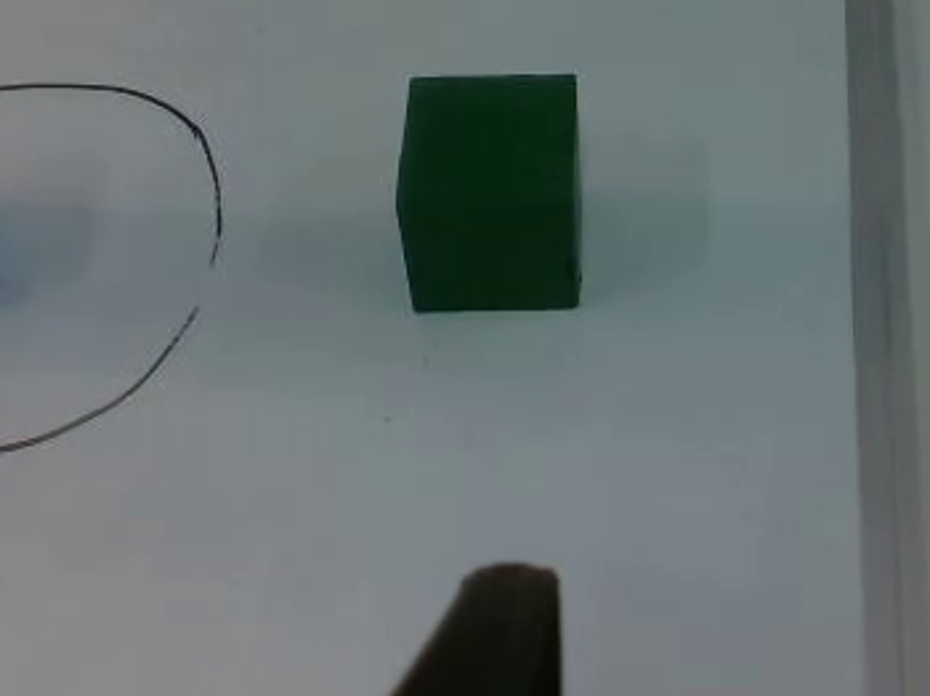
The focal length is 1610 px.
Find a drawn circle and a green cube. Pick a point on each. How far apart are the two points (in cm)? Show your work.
Drawn circle: pixel (104, 211), depth ≈ 50.3 cm
Green cube: pixel (487, 184), depth ≈ 43.6 cm
Offset in the image plane ≈ 12.4 cm
Depth offset = 50.3 − 43.6 = 6.7 cm
Total distance = √(offset in the image plane² + depth offset²) = √(12.4² + 6.7²) = 14.1 cm
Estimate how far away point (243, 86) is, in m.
0.539
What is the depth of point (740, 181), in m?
0.502
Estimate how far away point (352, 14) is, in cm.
55.9
